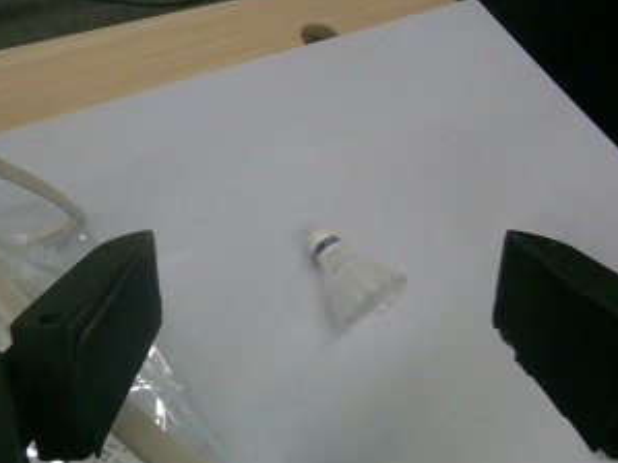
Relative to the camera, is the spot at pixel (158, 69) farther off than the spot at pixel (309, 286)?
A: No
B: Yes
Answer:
B
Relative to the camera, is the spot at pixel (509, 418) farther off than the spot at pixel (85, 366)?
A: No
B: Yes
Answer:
B
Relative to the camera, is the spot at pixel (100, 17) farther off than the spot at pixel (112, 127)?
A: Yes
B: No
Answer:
A
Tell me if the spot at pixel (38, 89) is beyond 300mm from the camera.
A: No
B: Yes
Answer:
B
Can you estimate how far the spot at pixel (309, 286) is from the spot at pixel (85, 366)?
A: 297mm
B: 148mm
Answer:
A
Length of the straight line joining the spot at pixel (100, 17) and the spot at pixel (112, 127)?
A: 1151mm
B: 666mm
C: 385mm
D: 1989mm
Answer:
A
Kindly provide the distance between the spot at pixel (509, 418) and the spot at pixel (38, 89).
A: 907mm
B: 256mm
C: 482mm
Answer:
C
